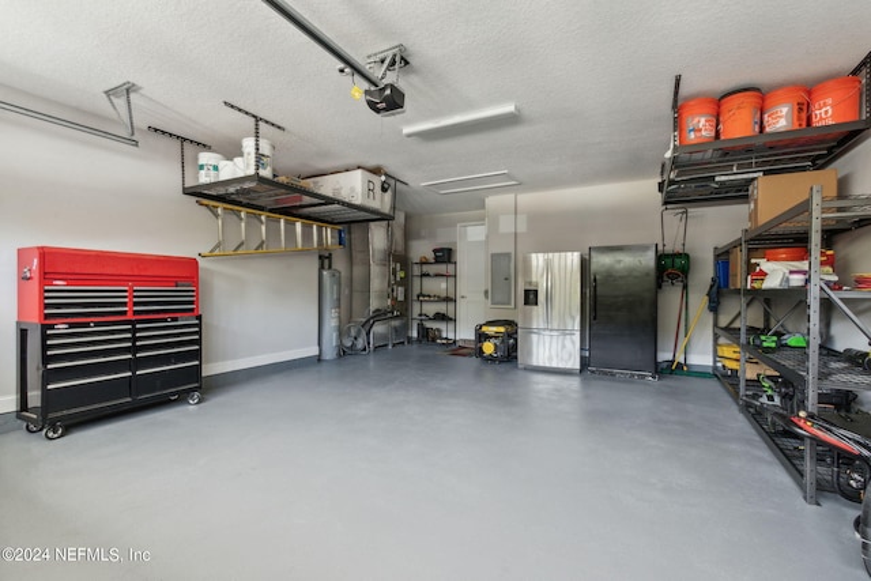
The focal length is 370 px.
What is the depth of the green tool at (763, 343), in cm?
348.6
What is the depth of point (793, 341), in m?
3.465
